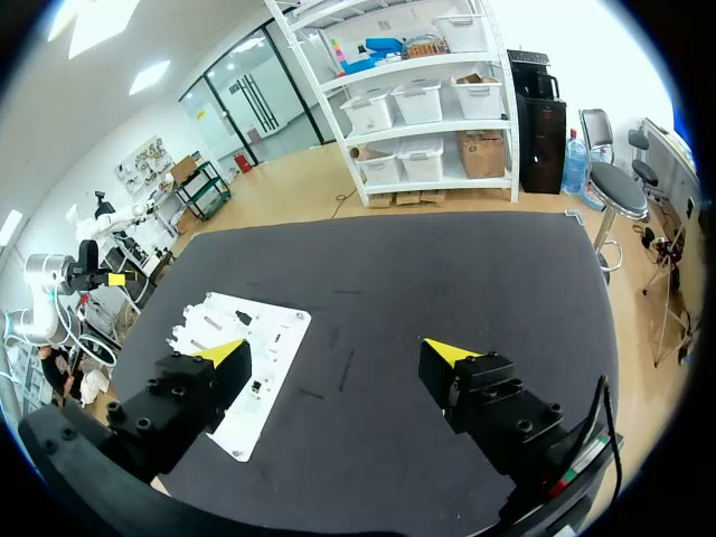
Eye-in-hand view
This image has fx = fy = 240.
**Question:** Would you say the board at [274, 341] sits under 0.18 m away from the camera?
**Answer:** No.

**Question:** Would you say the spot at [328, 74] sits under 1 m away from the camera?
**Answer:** No.

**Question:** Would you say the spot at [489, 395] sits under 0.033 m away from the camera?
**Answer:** No.

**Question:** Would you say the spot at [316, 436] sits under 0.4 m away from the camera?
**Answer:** Yes.

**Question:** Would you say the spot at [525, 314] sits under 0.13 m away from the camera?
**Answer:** No.

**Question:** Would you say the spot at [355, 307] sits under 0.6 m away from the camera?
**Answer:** Yes.

